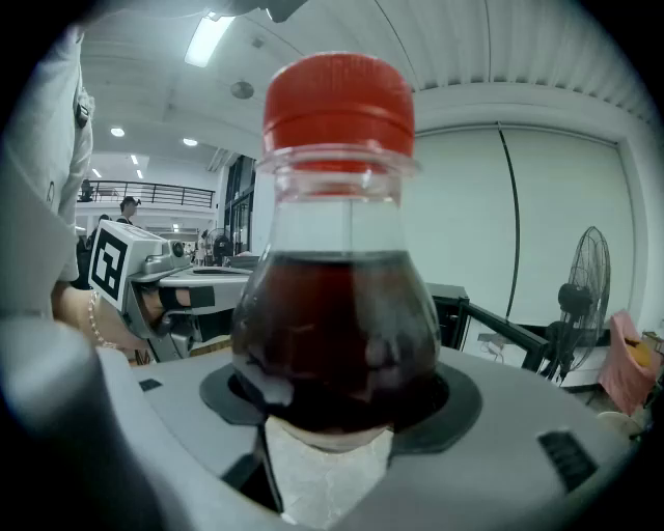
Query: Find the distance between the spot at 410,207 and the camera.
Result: 4.8 ft.
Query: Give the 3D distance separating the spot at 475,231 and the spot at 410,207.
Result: 2.2 ft.
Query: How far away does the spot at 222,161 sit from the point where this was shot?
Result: 16.0 ft.
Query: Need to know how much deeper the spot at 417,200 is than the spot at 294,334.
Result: 4.4 ft.
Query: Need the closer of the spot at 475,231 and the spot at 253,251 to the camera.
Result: The spot at 475,231.
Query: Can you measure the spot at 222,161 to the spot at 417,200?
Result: 23.8 ft.
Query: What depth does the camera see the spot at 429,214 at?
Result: 4.4 ft.
